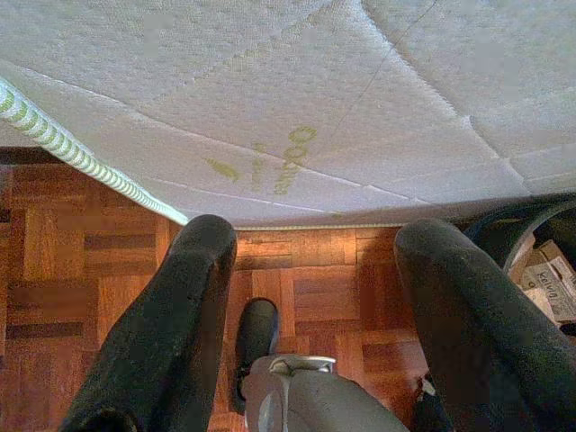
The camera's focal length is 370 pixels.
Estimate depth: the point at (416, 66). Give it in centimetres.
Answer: Maybe 12.8 cm.
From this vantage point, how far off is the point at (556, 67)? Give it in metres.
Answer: 0.131 m or so.
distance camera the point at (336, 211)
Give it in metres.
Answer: Roughly 0.496 m.
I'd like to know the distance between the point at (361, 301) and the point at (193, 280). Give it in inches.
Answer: Close to 25.4 in.
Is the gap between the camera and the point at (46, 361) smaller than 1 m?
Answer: Yes.
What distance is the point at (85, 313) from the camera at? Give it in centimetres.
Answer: 63.0 cm, roughly.
